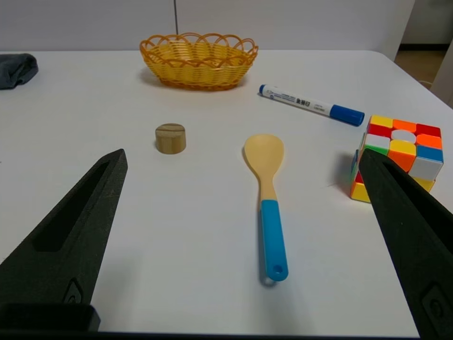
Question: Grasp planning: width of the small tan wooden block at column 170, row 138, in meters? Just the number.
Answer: 0.032

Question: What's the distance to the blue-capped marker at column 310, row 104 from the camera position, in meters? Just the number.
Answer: 0.396

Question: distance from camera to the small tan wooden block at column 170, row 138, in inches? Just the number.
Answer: 12.5

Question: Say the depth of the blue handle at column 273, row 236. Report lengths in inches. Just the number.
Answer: 8.8

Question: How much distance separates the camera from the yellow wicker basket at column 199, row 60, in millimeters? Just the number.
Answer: 481

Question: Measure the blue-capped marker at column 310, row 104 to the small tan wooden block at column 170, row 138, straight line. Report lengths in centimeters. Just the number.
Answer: 19.3

